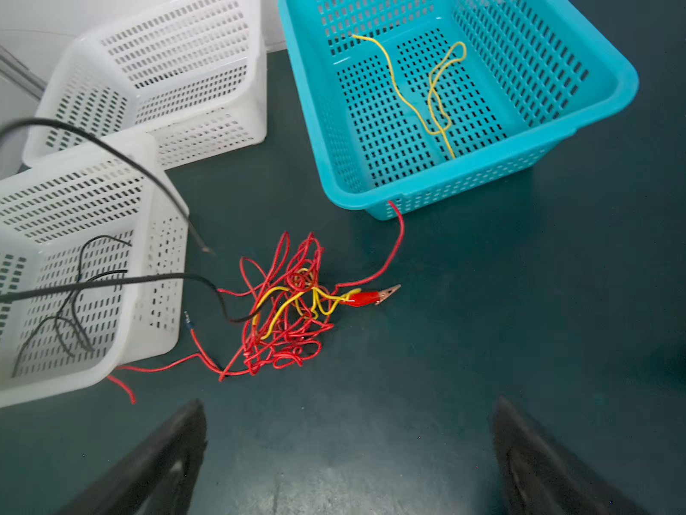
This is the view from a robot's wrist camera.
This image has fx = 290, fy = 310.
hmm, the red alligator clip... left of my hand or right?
It's right for the red alligator clip.

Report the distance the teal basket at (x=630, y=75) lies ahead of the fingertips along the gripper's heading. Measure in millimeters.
About 191 mm along the axis.

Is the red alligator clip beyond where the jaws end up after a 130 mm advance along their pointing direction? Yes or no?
yes

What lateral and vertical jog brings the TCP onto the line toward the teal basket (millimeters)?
Move the gripper 221 mm right and 99 mm up.

